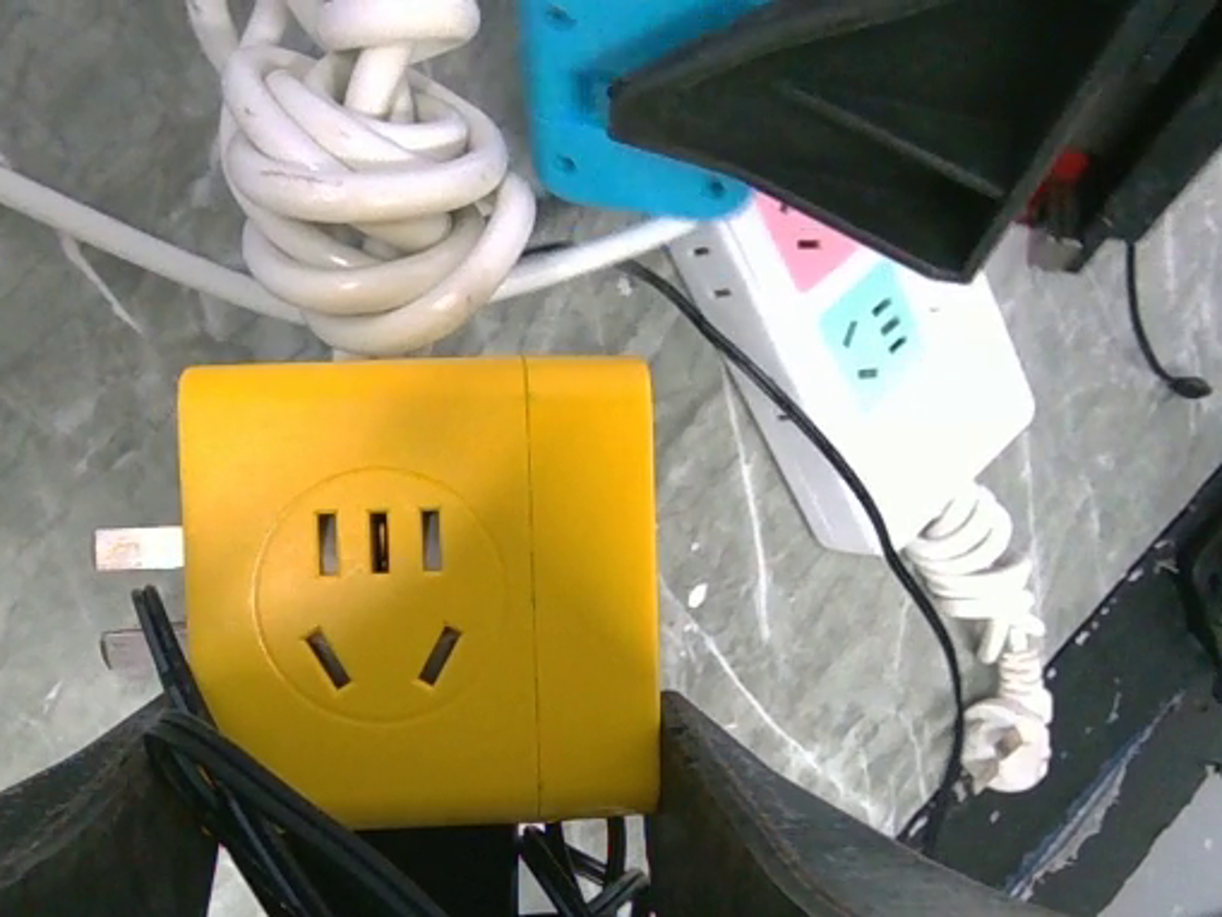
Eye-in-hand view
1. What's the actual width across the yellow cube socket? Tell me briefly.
Somewhere near 5.5 cm.
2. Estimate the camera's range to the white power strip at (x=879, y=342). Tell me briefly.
Roughly 29.6 cm from the viewpoint.
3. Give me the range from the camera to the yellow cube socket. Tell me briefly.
I'd estimate 12.0 cm.
